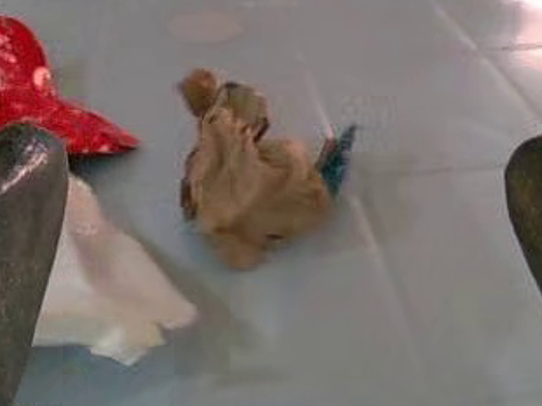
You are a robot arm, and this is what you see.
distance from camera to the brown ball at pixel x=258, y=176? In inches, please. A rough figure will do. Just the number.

10

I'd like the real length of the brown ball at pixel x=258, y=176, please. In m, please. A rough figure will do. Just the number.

0.07

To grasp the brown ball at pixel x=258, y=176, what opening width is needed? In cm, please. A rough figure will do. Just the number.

4

